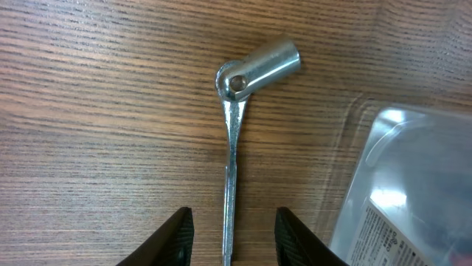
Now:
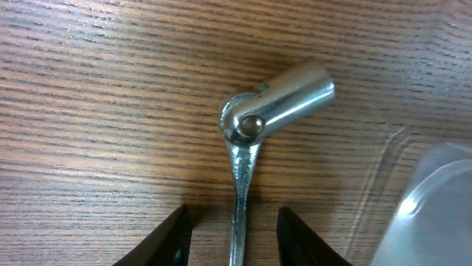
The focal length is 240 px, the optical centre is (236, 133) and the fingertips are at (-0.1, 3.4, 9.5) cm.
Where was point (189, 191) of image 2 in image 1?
[191, 146]
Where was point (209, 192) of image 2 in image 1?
[207, 147]
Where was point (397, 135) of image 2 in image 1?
[357, 100]
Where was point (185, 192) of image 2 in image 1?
[188, 146]
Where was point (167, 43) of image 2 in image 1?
[174, 25]
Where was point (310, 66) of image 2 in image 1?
[282, 39]
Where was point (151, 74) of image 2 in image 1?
[162, 49]
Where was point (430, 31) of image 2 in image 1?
[376, 16]
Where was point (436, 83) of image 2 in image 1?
[385, 57]
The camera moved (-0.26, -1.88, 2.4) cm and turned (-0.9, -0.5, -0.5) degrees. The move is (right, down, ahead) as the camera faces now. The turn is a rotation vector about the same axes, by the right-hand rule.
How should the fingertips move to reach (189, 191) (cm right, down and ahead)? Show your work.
Same point in image 1: (191, 146)
Lens distortion: small
Corrected for the turn = (191, 146) rotated by (0.9, 0.5, 0.5) degrees = (193, 142)
Parallax in y = 142 - 191 = -49 px
Pixels from centre = 142 - 133 = 9 px
Depth = (focal length * move down - pixels from centre * move ahead) / parallax = (240 * (-1.88) - 9 * 2.4) / (-49) = (-451.2 - 21.6) / (-49) = -472.8 / (-49) = 9.6 cm
Right of the camera = (x - centre x) * depth / focal length = (189 - 236) * 9.6 / 240 = -1.9 cm
Down from the camera = (y - centre y) * depth / focal length = (191 - 133) * 9.6 / 240 = 2.3 cm
Offset = (right, down, depth) - fingertips = (-1.9, 2.3, 9.6) - (-0.1, 3.4, 9.5) = (-1.8, -1.1, 0.1) cm
If I closed now, would that point be between the fingertips? maybe
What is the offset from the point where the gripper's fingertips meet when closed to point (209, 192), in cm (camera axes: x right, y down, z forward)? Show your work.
Same point in image 1: (207, 147)
Lens distortion: small
Corrected for the turn = (207, 147) rotated by (0.9, 0.5, 0.5) degrees = (209, 143)
Parallax in y = 143 - 192 = -49 px
Pixels from centre = 143 - 133 = 10 px
Depth = (focal length * move down - pixels from centre * move ahead) / parallax = (240 * (-1.88) - 10 * 2.4) / (-49) = (-451.2 - 24) / (-49) = -475.2 / (-49) = 9.7 cm
Right of the camera = (x - centre x) * depth / focal length = (209 - 236) * 9.7 / 240 = -1.1 cm
Down from the camera = (y - centre y) * depth / focal length = (192 - 133) * 9.7 / 240 = 2.4 cm
Offset = (right, down, depth) - fingertips = (-1.1, 2.4, 9.7) - (-0.1, 3.4, 9.5) = (-1.0, -1.0, 0.2) cm
If I closed now, would that point be between the fingertips? maybe
